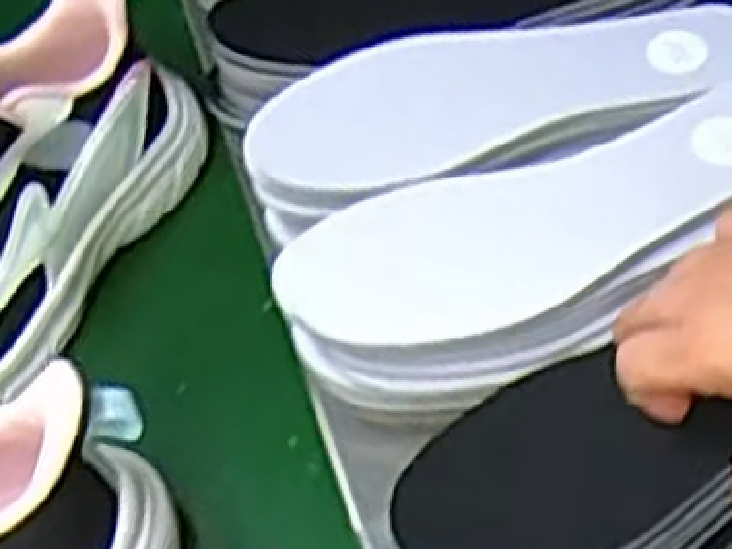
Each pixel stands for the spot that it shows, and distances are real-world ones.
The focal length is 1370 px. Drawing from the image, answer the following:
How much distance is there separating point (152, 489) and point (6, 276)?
0.404 feet

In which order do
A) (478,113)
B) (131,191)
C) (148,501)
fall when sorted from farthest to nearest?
(131,191) → (478,113) → (148,501)

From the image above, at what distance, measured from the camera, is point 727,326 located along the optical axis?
0.429 m

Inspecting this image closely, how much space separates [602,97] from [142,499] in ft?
0.835

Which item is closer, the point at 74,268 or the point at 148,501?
the point at 148,501

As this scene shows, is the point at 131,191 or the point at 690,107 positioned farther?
the point at 131,191

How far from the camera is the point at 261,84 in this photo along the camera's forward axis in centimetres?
65.7

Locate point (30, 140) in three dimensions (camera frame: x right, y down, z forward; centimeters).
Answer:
(-13.9, -5.6, 59.4)

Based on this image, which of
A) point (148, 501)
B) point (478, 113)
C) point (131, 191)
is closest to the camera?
point (148, 501)

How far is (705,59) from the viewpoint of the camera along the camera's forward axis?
0.595 m

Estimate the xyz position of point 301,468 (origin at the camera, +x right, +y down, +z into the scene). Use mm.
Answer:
(-26, 80, 576)

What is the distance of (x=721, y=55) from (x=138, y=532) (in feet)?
1.039

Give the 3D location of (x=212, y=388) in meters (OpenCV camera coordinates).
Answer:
(-0.066, 0.050, 0.612)

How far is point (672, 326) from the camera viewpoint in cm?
45.0

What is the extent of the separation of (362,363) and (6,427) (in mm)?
129

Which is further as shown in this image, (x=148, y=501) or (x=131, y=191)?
(x=131, y=191)

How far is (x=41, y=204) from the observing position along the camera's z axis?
2.001 feet

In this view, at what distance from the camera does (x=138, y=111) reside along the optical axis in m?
0.653

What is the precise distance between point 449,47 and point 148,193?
0.161 meters

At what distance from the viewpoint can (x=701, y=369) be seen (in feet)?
1.429

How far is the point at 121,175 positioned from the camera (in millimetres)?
646

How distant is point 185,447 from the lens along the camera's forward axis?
0.586 metres

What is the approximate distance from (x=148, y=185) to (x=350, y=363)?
180 mm
